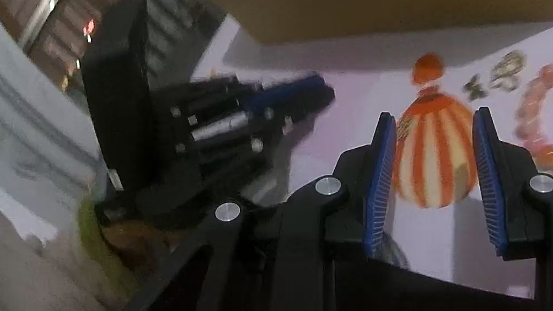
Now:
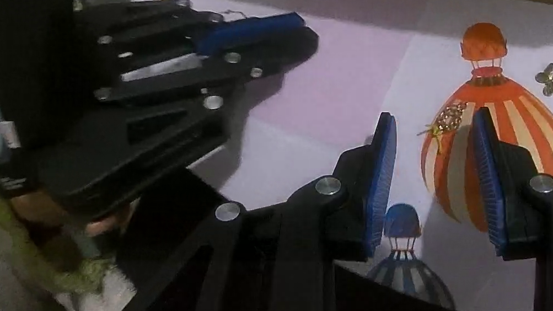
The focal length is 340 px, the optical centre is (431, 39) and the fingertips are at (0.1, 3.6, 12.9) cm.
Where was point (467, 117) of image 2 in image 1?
[413, 127]
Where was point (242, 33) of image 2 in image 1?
[277, 94]
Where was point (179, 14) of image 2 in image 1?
[229, 87]
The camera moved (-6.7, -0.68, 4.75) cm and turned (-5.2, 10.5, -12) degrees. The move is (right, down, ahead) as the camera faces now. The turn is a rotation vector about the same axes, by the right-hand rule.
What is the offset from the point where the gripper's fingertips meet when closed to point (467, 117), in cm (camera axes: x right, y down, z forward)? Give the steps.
Same point in image 1: (413, 127)
Lens distortion: small
Corrected for the turn = (413, 127) rotated by (5.2, -10.5, 12) degrees = (335, 85)
Disparity in x = 335 - 467 = -132 px
Pixels from centre = 335 - 431 = -96 px
Depth = (focal length × move right - pixels from centre × move ahead) / disparity = (340 × (-6.7) - (-96) × 4.75) / (-132) = (-2278 - (-456)) / (-132) = -1822 / (-132) = 13.8 cm
Right of the camera = (x - centre x) × depth / focal length = (467 - 431) × 13.8 / 340 = 1.5 cm
Down from the camera = (y - centre y) × depth / focal length = (117 - 39) × 13.8 / 340 = 3.2 cm
From the fingertips = (right, down, depth) - fingertips = (1.5, 3.2, 13.8) - (0.1, 3.6, 12.9) = (1.4, -0.4, 0.9) cm
Would the fingertips close on that exact spot? maybe
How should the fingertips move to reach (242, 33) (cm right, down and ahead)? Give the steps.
Same point in image 1: (277, 94)
Lens distortion: too large to triangulate
Depth by eye ≈ 14.2 cm
Right of the camera ≈ -8.9 cm
Down from the camera ≈ -0.3 cm
From the fingertips = (right, down, depth) - fingertips = (-8.9, -0.3, 14.2) - (0.1, 3.6, 12.9) = (-9.0, -3.9, 1.3) cm
Would the fingertips close on that exact spot? no
